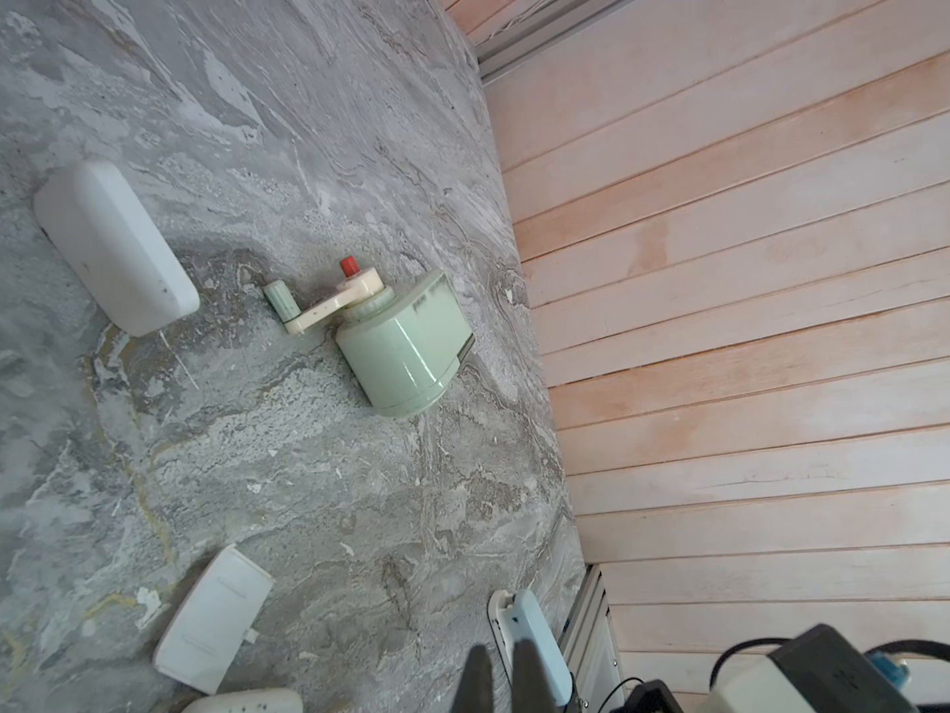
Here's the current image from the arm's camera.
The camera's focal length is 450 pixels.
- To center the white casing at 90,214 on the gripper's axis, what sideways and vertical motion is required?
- Move 138 mm left and 76 mm up to align with the white casing at 90,214.
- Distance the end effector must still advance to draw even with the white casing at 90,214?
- Approximately 105 mm.
